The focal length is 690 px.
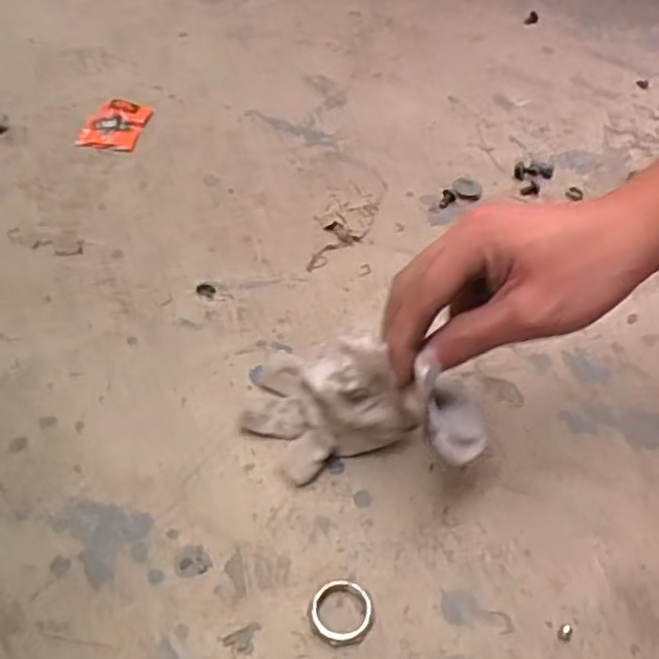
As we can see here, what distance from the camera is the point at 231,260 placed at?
20.28 inches

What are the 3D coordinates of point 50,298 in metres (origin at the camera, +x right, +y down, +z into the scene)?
(-0.190, -0.021, 0.486)

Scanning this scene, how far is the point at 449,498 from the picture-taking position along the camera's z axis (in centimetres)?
39.2

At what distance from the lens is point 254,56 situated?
0.729m

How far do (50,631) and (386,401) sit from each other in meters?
0.201

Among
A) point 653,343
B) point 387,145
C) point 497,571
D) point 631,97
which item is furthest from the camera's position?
point 631,97

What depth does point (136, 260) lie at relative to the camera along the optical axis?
20.12 inches

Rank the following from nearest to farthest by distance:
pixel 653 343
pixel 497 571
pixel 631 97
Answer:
1. pixel 497 571
2. pixel 653 343
3. pixel 631 97

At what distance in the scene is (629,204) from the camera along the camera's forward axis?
31.6 centimetres

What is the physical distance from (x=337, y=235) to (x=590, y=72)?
1.334 feet

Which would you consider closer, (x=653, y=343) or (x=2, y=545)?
(x=2, y=545)

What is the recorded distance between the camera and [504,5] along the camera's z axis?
84.9cm

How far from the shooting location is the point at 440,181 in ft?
1.960

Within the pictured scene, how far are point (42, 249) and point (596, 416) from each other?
1.328 feet

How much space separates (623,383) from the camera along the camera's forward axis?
0.453 meters

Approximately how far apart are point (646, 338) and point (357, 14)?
0.528 m

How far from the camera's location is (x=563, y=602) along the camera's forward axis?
0.349 m

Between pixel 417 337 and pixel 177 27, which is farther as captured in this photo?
pixel 177 27

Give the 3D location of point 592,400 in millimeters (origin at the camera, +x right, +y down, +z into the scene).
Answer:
(173, 46, 443)

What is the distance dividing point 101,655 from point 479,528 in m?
0.205

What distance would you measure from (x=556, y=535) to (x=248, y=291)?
263 millimetres

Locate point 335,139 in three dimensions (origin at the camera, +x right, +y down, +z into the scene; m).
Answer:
(0.006, -0.170, 0.633)

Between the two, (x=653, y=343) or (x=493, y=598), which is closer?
(x=493, y=598)
